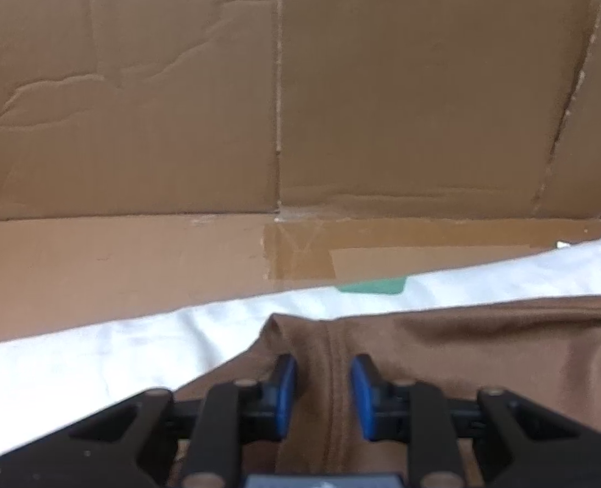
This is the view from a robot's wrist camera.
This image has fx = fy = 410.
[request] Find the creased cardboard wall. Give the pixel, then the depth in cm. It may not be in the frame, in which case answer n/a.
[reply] x=273, y=73, 23.1 cm
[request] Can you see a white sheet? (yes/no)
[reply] yes
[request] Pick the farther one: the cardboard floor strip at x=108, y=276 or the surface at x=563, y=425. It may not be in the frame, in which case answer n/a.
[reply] the cardboard floor strip at x=108, y=276
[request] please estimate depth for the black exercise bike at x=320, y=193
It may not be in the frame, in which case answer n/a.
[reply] n/a
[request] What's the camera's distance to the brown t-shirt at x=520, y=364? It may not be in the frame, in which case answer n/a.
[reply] 15.9 cm
